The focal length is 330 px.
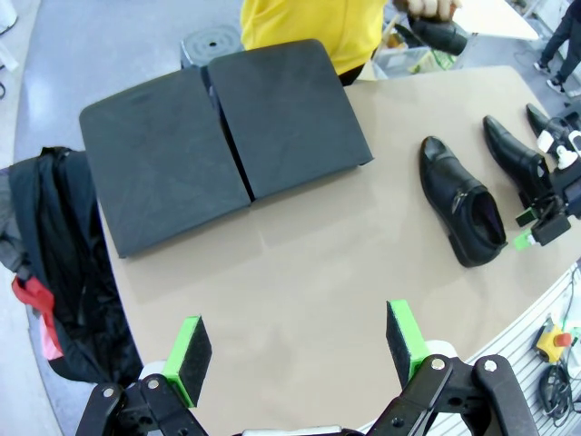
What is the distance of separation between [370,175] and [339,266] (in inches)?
7.29

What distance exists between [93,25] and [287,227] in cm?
252.9

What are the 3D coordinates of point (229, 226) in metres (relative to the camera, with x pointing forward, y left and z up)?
(0.532, 0.105, -0.005)

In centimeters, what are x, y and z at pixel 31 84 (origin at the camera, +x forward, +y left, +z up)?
(163.7, 184.5, 97.2)

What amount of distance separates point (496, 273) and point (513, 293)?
62 mm

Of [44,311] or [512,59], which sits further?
[512,59]

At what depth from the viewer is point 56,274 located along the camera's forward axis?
71.9 centimetres

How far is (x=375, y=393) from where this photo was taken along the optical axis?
470mm

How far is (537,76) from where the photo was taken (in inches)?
91.96

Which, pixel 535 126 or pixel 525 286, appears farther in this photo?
pixel 535 126

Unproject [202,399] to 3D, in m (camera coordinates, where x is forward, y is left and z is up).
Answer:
(0.437, 0.137, -0.265)

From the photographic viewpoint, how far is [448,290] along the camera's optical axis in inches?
21.42

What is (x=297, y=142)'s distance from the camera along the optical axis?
51.4 cm

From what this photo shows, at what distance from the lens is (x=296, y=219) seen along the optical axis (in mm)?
551

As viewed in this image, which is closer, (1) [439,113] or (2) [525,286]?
(2) [525,286]

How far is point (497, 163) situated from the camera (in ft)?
2.167

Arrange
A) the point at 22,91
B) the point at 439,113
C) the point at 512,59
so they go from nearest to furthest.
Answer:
the point at 439,113
the point at 22,91
the point at 512,59

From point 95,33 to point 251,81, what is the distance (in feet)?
7.442

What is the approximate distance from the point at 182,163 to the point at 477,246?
49.6cm

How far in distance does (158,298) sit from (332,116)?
40.9 centimetres

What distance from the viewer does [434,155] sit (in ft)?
1.965

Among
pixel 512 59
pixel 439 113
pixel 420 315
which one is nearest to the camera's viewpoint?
pixel 420 315

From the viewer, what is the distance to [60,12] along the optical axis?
1926 mm
